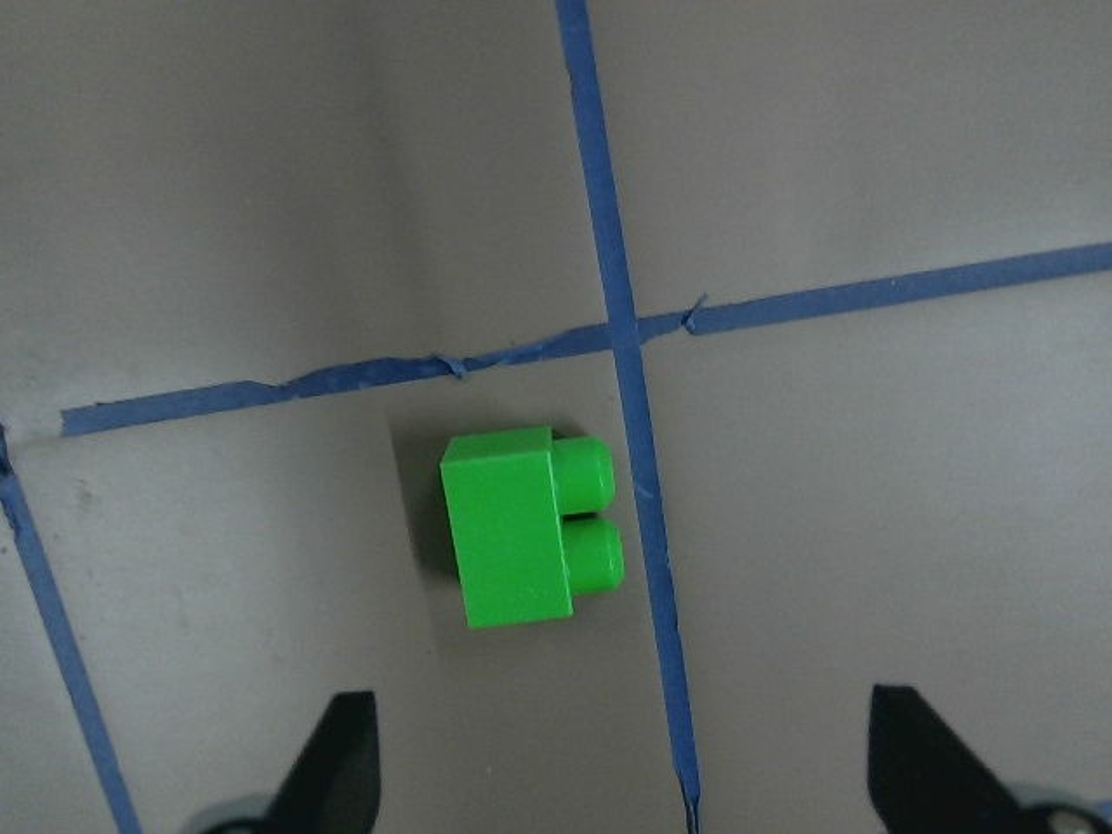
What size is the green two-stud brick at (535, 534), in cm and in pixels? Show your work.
Actual span ≈ 6.8 cm
Opposite edges: (521, 428), (547, 620)
Span in pixels = √((547 − 521)² + (620 − 428)²) = 194 px
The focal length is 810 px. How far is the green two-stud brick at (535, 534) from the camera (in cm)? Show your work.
Depth = focal length × actual span / span in pixels = 810 × 6.8 / 194 = 28.4 cm
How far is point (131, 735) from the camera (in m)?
0.332
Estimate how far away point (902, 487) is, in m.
0.304
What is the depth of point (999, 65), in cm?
26.7
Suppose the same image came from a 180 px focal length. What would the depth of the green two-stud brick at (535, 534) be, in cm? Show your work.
Depth = focal length × actual span / span in pixels = 180 × 6.8 / 194 = 6.3 cm
